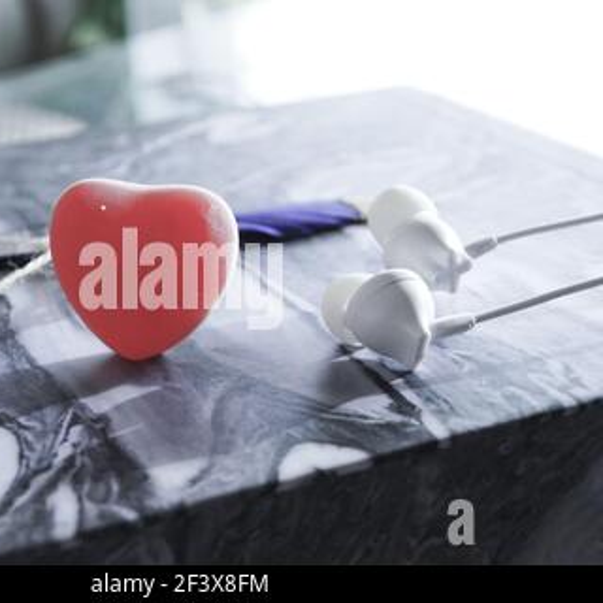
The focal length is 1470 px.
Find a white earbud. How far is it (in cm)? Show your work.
Pixel: (387, 315)
Edge pixels: (323, 300), (470, 328)
Size in the image = √((470 - 323)² + (328 - 300)²) = 150 px
Physical size ≈ 2.3 cm
Distance from the camera = focal length · physical size / size in the image = 1470 · 2.3 / 150 = 22.5 cm
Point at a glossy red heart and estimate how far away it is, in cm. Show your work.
Pixel: (142, 260)
Edge pixels: (49, 236), (225, 281)
Size in the image = √((225 - 49)² + (281 - 236)²) = 182 px
Physical size ≈ 2.9 cm
Distance from the camera = focal length · physical size / size in the image = 1470 · 2.9 / 182 = 23.4 cm
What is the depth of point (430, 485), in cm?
21.8
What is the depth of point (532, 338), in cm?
23.9
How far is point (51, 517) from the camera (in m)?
0.205
